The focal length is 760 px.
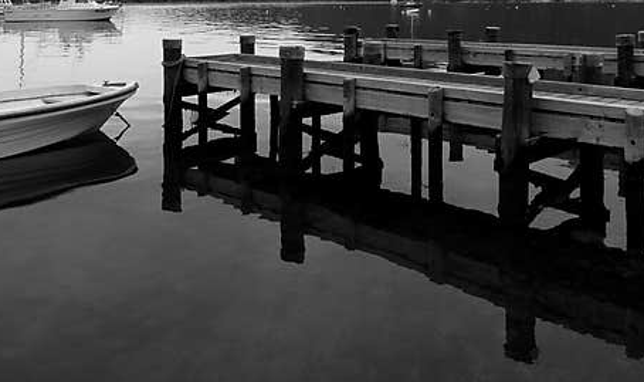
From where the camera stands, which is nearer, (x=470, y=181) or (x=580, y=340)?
(x=580, y=340)

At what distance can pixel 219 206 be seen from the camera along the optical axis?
14.8m

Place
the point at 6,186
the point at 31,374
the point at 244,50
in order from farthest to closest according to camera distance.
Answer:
the point at 244,50 → the point at 6,186 → the point at 31,374

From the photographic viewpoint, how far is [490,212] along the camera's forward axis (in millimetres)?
14015

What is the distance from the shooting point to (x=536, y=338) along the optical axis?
909 cm

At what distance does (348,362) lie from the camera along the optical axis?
8.39 m

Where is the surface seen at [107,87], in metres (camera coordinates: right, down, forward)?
(-5.94, -2.87, 20.83)

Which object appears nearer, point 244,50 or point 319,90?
point 319,90

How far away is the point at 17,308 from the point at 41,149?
9768 millimetres

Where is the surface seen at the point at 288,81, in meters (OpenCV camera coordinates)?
(-0.73, -2.40, 16.55)

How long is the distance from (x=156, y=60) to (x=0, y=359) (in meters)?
40.1

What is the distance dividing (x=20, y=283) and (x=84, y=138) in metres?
10.4

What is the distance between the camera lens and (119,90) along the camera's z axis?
67.0 feet

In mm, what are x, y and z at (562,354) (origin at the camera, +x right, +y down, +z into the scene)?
(2699, 1821, 8675)

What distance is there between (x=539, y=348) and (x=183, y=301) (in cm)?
450

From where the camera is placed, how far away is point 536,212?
42.6ft

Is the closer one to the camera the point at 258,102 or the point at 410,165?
the point at 410,165

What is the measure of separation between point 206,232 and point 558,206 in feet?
20.6

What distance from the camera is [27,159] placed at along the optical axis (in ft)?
59.4

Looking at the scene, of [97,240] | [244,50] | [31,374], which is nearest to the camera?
[31,374]

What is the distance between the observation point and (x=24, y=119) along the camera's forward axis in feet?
57.7

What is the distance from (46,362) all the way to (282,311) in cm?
289

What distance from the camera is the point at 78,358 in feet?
27.9
